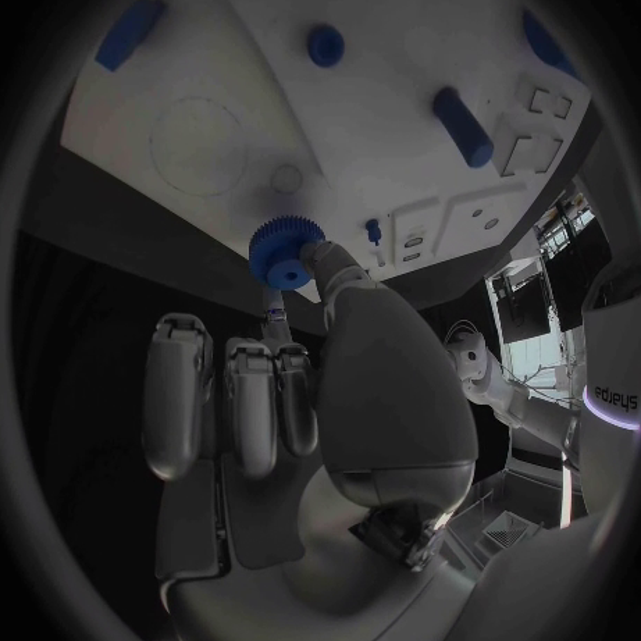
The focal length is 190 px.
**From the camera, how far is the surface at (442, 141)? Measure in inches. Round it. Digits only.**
3

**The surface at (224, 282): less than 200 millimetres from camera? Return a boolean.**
False

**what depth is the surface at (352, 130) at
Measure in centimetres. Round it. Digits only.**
8

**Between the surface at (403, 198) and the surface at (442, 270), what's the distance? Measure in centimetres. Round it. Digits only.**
25

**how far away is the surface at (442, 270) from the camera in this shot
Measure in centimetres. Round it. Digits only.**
33

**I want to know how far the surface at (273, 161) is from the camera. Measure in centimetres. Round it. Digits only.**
10

